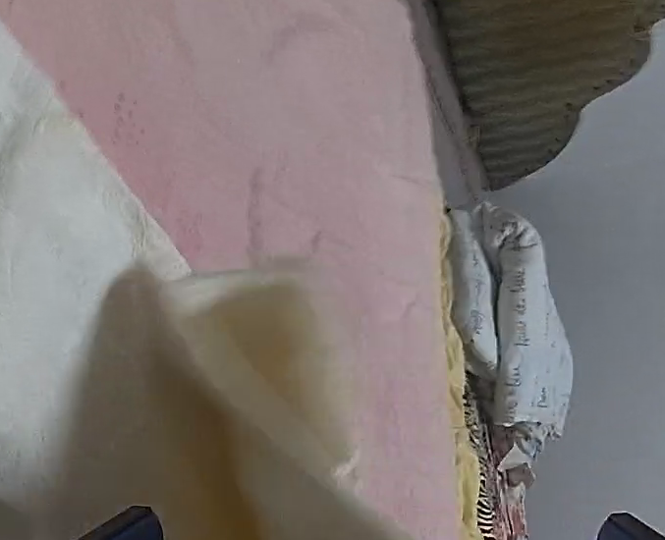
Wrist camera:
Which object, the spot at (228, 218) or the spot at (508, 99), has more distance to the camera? the spot at (508, 99)
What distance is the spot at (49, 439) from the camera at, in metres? about 0.158 m
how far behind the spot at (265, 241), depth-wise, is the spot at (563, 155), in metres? about 2.066 m
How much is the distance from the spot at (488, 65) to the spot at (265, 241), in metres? about 1.807 m
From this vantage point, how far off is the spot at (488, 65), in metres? about 1.984 m
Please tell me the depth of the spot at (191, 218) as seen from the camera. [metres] about 0.260 m
